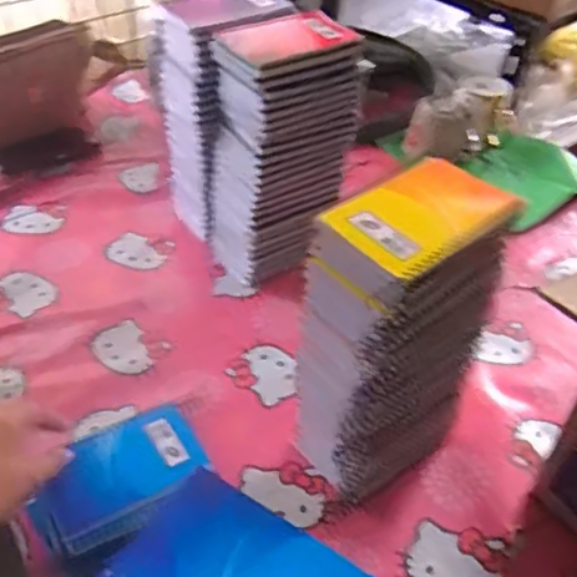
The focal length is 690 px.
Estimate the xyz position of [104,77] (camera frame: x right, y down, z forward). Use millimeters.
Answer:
(-321, -367, 1181)

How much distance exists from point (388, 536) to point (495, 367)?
24.5cm

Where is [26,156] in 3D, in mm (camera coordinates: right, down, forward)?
(-378, -191, 977)

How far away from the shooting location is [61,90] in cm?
102.3

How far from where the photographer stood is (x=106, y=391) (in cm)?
70.7

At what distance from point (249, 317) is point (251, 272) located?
61 millimetres

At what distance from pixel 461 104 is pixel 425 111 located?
2.81 inches

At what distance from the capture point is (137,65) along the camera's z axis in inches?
48.26

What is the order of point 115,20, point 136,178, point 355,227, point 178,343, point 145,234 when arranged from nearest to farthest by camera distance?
point 355,227 → point 178,343 → point 145,234 → point 136,178 → point 115,20

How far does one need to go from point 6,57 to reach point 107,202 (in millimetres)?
249

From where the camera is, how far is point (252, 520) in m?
0.36

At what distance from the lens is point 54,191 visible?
3.123 ft

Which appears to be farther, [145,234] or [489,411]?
[145,234]

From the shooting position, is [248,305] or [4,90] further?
[4,90]

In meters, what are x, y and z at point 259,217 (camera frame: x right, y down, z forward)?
(-0.033, -0.082, 0.792)

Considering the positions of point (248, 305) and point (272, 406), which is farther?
point (248, 305)

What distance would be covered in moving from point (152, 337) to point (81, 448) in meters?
0.19

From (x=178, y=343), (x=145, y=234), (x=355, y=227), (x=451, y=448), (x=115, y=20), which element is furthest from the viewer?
(x=115, y=20)

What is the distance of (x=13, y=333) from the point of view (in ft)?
2.49

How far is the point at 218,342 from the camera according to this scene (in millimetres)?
773

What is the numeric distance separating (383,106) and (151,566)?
3.200 ft

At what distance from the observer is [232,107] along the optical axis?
0.74 metres

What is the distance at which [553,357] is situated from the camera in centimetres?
78.0
